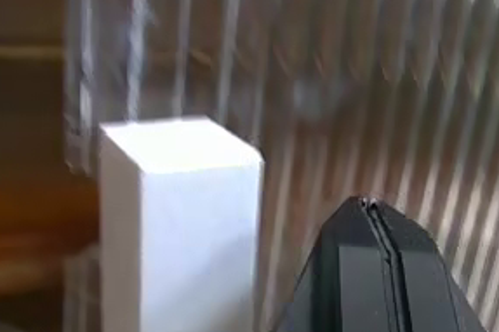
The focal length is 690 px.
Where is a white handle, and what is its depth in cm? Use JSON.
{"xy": [178, 287], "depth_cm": 8.7}
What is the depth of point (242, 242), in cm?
9.1
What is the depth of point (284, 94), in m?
0.13
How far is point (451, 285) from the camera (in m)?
0.09
